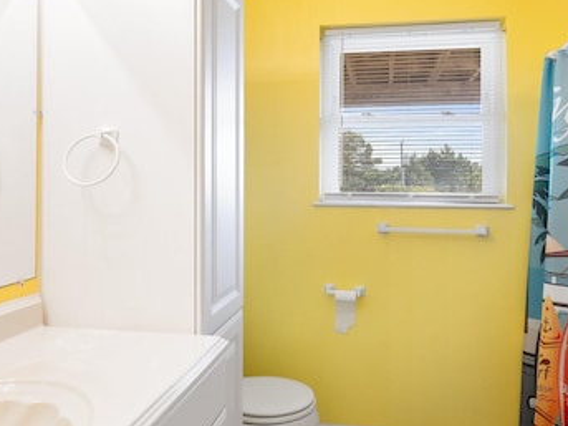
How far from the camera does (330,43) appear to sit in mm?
2637

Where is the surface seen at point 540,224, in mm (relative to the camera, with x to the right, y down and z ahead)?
(1104, 46, 2384)

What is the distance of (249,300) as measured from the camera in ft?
8.79

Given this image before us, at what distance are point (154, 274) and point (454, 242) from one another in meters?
1.60

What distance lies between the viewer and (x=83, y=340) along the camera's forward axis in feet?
4.32

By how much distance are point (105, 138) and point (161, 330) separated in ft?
1.79

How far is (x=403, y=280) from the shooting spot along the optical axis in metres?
2.56

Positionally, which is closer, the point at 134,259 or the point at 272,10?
the point at 134,259

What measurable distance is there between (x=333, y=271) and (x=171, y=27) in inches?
61.0

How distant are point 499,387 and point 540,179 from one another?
3.19 feet

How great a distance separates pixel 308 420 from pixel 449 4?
1.94 m

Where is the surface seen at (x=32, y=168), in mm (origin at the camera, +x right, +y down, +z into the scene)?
(-709, -126, 1414)

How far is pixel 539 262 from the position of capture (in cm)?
238

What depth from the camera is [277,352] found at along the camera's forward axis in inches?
105

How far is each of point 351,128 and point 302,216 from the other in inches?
19.9

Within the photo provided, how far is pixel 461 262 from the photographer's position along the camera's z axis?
2525 millimetres

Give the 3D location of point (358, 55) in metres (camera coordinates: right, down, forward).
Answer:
(0.36, -0.79, 2.63)

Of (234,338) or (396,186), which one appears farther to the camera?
(396,186)

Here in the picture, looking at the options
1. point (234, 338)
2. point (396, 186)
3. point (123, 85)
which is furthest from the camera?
point (396, 186)

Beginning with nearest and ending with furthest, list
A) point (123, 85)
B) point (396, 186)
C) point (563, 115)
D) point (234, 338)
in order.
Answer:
point (123, 85) < point (234, 338) < point (563, 115) < point (396, 186)

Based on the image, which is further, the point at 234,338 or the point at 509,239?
the point at 509,239

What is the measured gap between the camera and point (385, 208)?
8.38 feet

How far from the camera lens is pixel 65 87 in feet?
4.64
